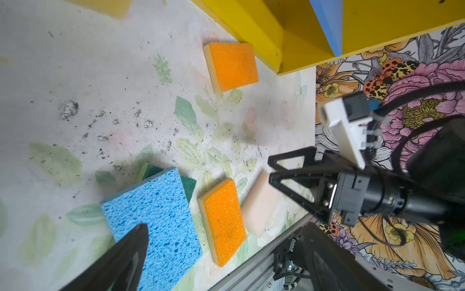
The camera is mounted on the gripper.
<question>Suppose the image is cut down the middle and the two halves trade places. Would the printed butterfly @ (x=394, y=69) then sit in the left-hand half?</question>
<answer>yes</answer>
<question>The printed butterfly would fall on which page of a book spread, right or left, if the image is printed as-is?</question>
<answer>right</answer>
